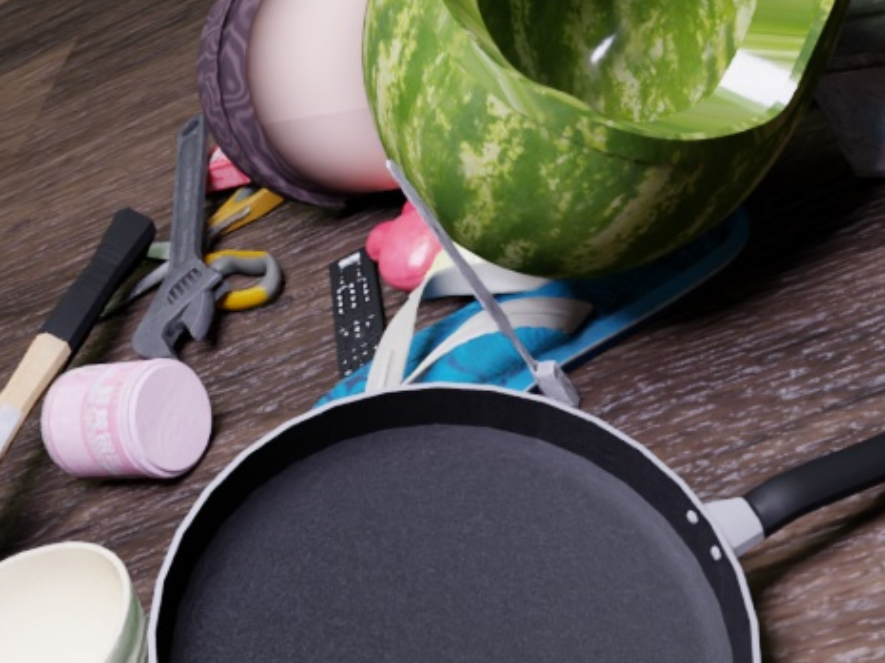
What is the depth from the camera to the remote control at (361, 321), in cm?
103.1
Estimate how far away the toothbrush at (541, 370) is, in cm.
80.6
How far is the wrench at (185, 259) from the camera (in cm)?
117.7
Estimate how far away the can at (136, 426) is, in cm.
99.9
